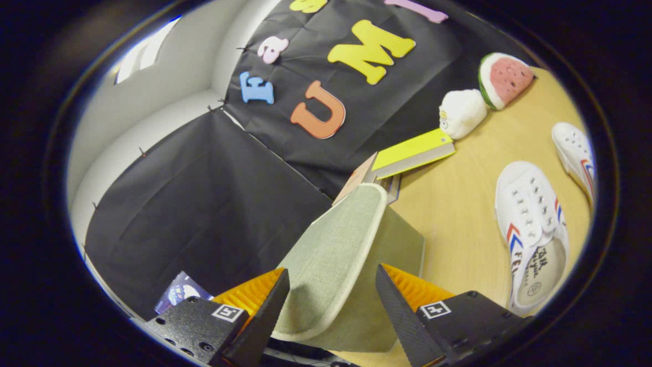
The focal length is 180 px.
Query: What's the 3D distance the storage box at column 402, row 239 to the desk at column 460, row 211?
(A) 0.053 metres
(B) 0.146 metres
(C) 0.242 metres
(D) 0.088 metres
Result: (B)
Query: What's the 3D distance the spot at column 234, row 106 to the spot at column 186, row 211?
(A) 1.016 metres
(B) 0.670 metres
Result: (A)
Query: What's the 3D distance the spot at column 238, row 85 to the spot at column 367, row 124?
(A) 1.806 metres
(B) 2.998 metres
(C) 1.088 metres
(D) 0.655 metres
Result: (C)
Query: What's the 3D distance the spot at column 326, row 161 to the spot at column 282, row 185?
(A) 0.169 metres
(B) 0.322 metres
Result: (B)
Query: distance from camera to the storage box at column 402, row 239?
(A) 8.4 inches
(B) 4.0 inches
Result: (A)
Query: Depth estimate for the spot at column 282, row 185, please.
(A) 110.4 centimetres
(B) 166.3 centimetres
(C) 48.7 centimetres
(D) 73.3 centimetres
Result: (A)
